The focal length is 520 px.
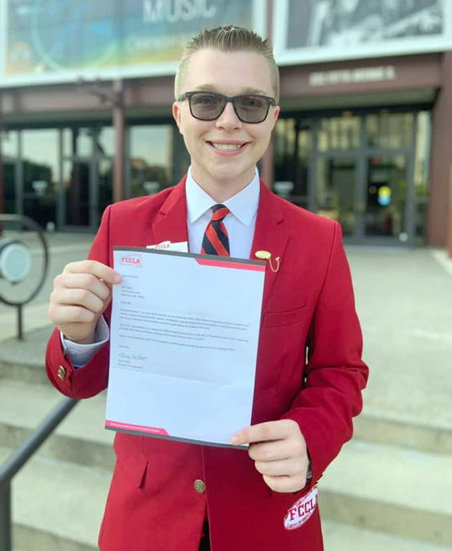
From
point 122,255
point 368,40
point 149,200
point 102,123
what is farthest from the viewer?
point 102,123

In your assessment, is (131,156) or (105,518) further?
(131,156)

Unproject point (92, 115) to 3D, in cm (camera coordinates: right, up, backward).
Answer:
(-416, 498, -1625)

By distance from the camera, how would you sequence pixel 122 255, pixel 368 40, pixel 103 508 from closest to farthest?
pixel 122 255
pixel 103 508
pixel 368 40

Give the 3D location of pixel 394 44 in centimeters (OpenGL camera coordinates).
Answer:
(370, 507, -1145)

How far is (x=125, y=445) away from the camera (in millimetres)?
1324

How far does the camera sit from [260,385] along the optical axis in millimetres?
1225

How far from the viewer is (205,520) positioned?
1238 mm

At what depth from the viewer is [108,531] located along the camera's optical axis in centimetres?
134

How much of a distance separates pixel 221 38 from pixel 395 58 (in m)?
12.2

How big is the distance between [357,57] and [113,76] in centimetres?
632

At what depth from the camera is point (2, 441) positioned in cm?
363

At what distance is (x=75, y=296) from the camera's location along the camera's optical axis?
42.6 inches

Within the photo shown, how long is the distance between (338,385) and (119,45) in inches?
560

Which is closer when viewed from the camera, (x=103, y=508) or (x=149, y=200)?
(x=149, y=200)

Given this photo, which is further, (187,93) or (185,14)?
(185,14)

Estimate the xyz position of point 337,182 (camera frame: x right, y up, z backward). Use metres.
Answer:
(2.98, 2.49, -13.96)

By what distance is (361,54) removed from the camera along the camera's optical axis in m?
11.7

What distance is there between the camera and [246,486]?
4.05ft

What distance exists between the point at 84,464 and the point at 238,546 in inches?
96.8

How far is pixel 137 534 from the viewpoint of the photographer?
1.27 metres

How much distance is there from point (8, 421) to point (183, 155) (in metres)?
12.9

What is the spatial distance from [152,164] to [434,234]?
27.5ft
